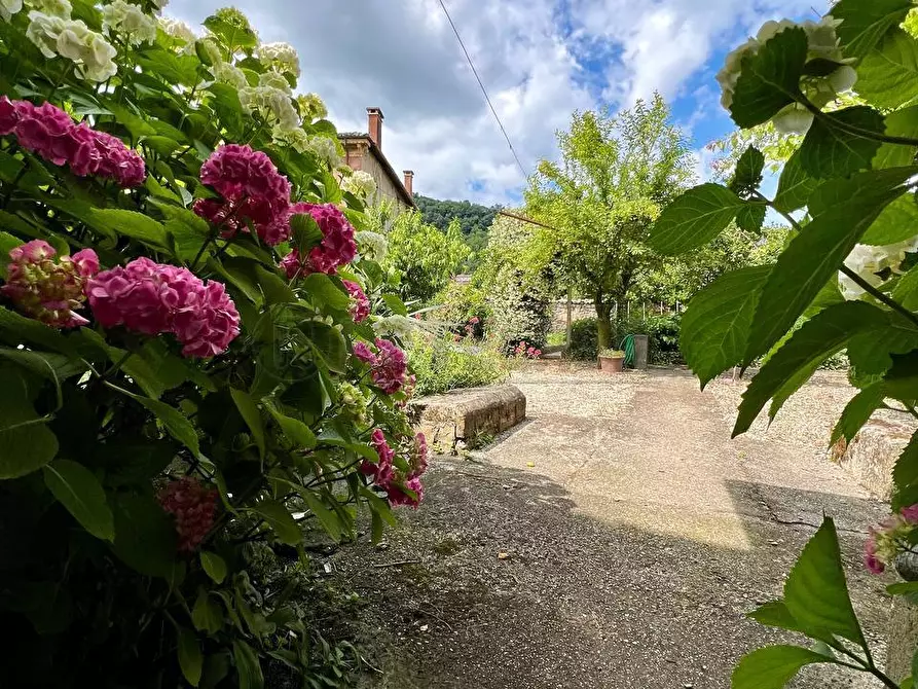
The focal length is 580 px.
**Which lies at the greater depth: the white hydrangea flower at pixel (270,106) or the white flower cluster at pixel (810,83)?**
The white hydrangea flower

